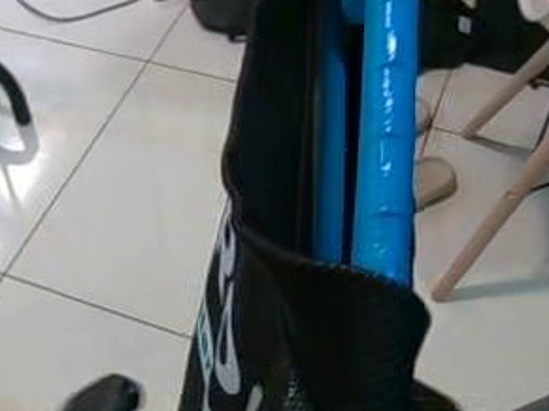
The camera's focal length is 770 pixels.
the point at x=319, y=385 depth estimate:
7.8 cm
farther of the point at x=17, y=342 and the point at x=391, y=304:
the point at x=17, y=342
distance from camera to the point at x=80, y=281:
116.6 cm
